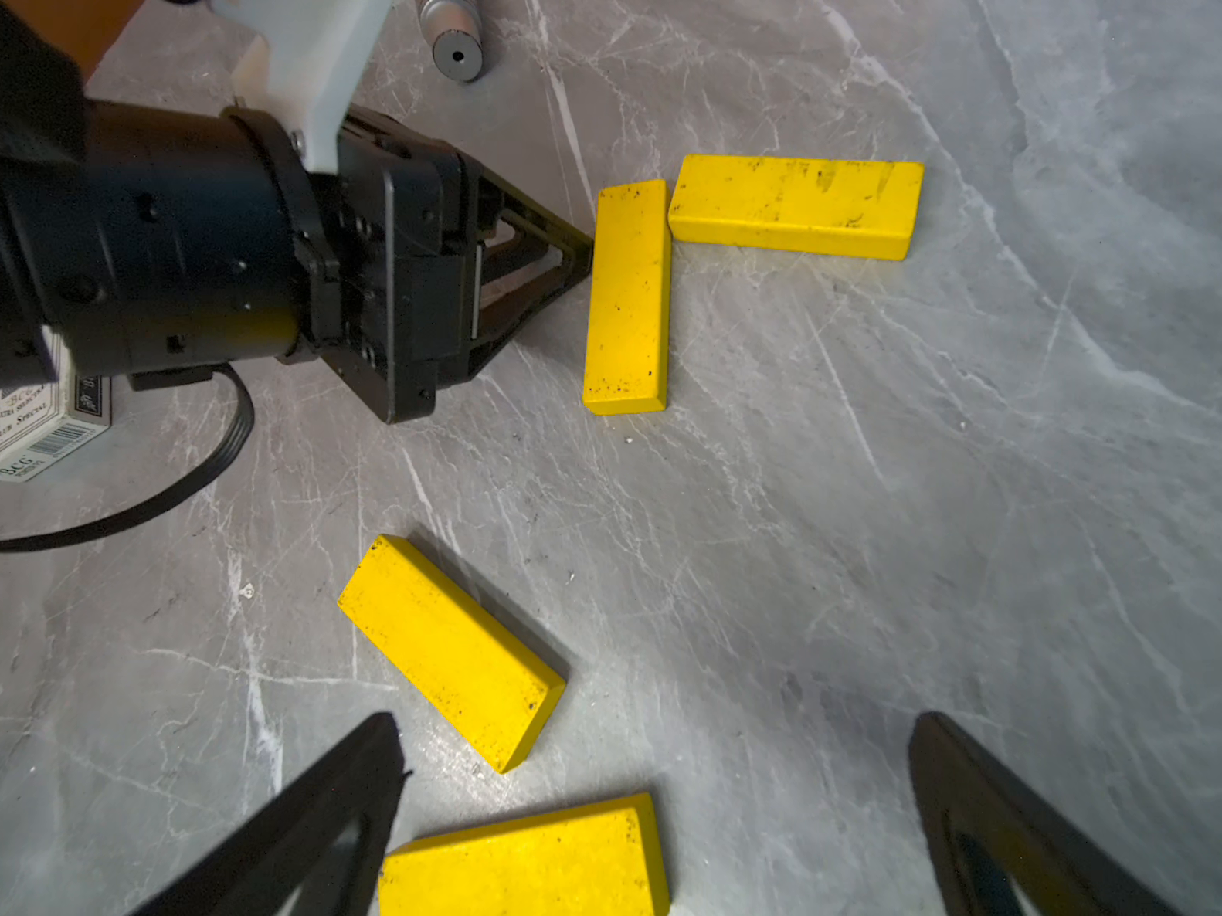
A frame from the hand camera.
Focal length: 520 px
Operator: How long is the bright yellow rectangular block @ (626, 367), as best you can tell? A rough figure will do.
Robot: Approx. 0.09 m.
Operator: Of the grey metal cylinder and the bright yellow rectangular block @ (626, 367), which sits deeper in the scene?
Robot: The grey metal cylinder.
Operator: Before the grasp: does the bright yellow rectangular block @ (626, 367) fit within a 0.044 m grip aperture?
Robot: Yes.
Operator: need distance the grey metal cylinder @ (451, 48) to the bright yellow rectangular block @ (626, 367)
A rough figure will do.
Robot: Approx. 0.20 m.
